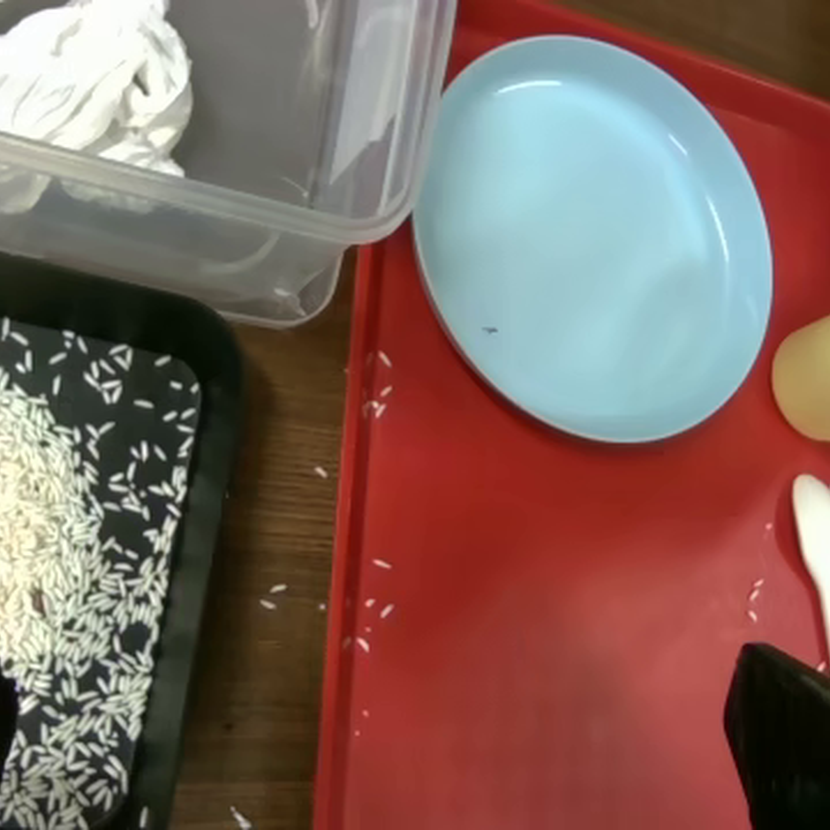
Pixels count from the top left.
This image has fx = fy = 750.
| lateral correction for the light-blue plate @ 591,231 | Right. |
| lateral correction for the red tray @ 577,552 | Right. |
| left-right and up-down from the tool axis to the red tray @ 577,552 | 89 mm to the right / 120 mm down. |
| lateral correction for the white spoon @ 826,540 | Right. |
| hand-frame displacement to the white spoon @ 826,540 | 219 mm to the right / 137 mm down / 223 mm forward. |
